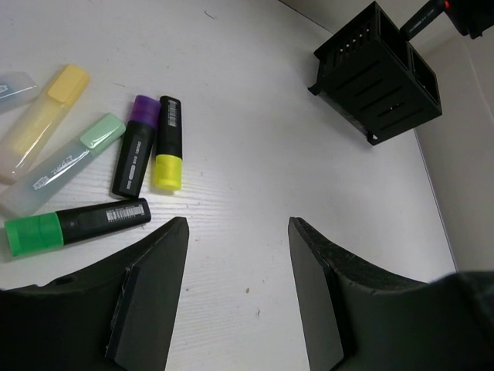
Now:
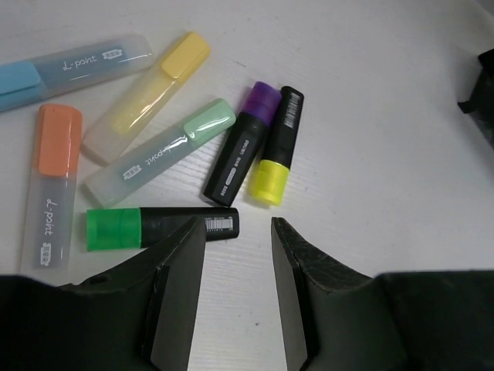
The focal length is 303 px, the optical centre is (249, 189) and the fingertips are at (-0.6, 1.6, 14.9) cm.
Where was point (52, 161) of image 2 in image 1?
out of view
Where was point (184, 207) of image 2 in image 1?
[97, 204]
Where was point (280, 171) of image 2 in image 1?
[174, 162]
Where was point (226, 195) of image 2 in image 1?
[132, 188]
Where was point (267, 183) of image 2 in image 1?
[165, 172]
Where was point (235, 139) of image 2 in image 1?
[128, 143]
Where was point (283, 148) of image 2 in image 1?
[172, 143]
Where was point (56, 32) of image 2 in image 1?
out of view
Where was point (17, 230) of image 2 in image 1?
out of view
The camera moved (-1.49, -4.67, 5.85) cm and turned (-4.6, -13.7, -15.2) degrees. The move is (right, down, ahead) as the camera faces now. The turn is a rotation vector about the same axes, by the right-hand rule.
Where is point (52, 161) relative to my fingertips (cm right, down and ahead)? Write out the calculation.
Same point in image 1: out of view, so can't triangulate
Depth ≈ 17.7 cm
Right of the camera = (x - centre x) * depth / focal length = (52 - 249) * 17.7 / 303 = -11.5 cm
Down from the camera = (y - centre y) * depth / focal length = (161 - 189) * 17.7 / 303 = -1.6 cm
Offset = (right, down, depth) - fingertips = (-11.5, -1.6, 17.7) - (-0.6, 1.6, 14.9) = (-10.9, -3.2, 2.8) cm
Would the fingertips close on that exact spot? no
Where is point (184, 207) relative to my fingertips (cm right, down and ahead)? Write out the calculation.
Same point in image 1: (97, 204)
Lens distortion: small
With the camera's turn undone = (97, 204) rotated by (4.6, 13.7, 15.2) degrees = (183, 151)
Disparity in y = 151 - 207 = -56 px
Pixels from centre = 151 - 189 = -38 px
Depth = (focal length * move down - pixels from centre * move ahead) / disparity = (303 * (-4.67) - (-38) * 5.85) / (-56) = (-1415.01 - (-222.3)) / (-56) = -1192.71 / (-56) = 21.3 cm
Right of the camera = (x - centre x) * depth / focal length = (184 - 249) * 21.3 / 303 = -4.6 cm
Down from the camera = (y - centre y) * depth / focal length = (207 - 189) * 21.3 / 303 = 1.3 cm
Offset = (right, down, depth) - fingertips = (-4.6, 1.3, 21.3) - (-0.6, 1.6, 14.9) = (-4.0, -0.3, 6.4) cm
Would the fingertips close on that exact spot? no
